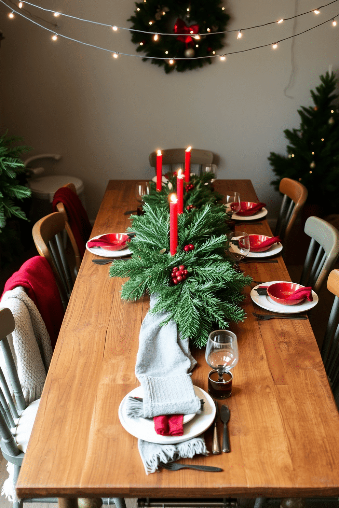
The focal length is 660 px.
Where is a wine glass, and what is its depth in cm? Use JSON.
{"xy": [221, 362], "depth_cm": 192.3}
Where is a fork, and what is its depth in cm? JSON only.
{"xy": [188, 467], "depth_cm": 169.1}
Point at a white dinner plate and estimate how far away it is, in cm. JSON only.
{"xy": [188, 428], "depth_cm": 177.0}
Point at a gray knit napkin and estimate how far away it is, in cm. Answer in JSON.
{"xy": [163, 370], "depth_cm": 198.9}
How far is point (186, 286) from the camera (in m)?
2.177
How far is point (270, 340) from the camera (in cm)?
214.7
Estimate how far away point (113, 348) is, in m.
2.102
